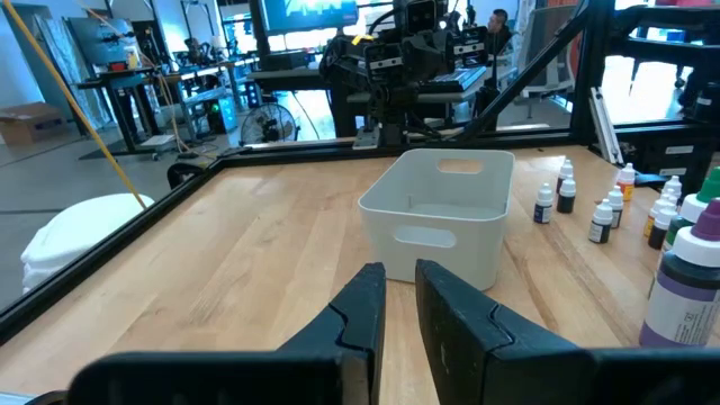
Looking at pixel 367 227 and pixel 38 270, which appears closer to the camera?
pixel 367 227

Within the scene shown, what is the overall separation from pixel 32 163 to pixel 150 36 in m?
2.241

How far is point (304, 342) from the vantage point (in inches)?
2.41

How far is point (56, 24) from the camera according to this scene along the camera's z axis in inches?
136.60

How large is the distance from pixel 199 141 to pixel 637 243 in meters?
4.187

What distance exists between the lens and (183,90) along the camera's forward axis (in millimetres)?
3697

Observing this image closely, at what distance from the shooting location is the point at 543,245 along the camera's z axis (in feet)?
1.343

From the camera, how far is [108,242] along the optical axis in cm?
48.6

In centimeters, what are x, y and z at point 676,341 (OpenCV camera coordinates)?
(21.4, 9.2, 24.6)

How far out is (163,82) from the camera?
3382mm

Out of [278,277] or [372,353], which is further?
[278,277]

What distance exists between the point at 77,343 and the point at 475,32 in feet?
2.004

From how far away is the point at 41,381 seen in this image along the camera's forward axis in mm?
300

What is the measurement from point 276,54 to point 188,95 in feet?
9.799

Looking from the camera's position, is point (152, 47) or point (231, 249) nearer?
point (231, 249)

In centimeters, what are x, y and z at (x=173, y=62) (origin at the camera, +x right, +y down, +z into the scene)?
(-183.3, -139.9, 350.2)

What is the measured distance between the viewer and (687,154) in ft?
2.288

